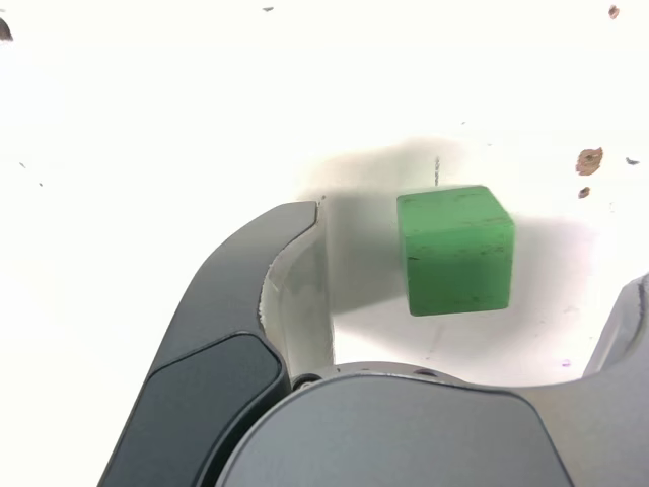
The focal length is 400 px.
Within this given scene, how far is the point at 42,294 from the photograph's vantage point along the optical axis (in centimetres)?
23.3

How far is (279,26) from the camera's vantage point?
15.4 cm

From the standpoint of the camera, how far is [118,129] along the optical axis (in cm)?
17.9

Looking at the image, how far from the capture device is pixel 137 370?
257 millimetres

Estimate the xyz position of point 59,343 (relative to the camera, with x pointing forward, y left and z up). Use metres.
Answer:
(0.252, 0.168, -0.064)

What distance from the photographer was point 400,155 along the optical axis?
0.17 metres

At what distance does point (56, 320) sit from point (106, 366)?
4.4cm

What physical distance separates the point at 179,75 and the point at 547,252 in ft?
0.62

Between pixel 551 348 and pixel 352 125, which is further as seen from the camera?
pixel 551 348

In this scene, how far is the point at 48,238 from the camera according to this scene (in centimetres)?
21.2

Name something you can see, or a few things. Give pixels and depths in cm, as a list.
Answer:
- green cube (455, 249): 14.8 cm

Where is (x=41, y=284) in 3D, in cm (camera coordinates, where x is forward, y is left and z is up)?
(22.9, 16.4, -2.4)

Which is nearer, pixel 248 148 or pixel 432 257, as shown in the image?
pixel 432 257

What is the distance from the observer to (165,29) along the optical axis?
15.7 cm

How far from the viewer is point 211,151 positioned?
18.1cm

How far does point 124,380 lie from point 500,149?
0.869 feet

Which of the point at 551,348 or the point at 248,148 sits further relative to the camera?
the point at 551,348

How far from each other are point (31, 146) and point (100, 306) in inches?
3.78
